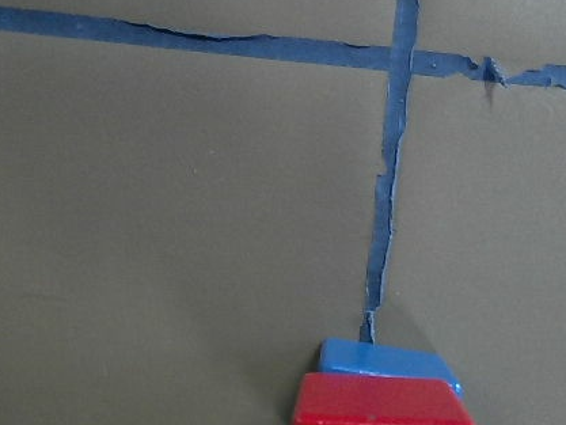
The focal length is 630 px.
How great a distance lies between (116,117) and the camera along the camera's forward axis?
27.6 centimetres

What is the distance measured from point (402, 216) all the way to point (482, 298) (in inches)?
1.91

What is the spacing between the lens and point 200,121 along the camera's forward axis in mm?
273

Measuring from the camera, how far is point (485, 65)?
0.851 feet

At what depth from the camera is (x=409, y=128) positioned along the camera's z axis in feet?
0.863

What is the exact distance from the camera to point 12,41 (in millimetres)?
281

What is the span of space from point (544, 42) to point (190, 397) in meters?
0.212

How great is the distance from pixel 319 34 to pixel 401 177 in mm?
69

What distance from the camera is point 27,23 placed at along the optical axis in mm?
280

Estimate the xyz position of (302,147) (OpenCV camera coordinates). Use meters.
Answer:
(0.008, -0.027, 0.268)

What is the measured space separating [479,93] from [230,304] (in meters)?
0.138

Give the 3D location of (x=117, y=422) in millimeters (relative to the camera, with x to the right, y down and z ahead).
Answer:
(-71, 91, 276)

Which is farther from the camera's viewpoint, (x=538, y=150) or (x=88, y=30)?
(x=88, y=30)

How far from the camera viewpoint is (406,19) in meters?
0.263

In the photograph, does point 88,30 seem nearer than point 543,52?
No

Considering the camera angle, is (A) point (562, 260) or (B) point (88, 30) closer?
(A) point (562, 260)

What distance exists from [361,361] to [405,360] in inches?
0.79

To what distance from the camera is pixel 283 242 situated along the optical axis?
10.57 inches

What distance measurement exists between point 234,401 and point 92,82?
0.487ft

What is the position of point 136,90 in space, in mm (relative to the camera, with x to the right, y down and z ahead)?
(-61, -51, 276)

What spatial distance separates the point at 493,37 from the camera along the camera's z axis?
25.9 cm
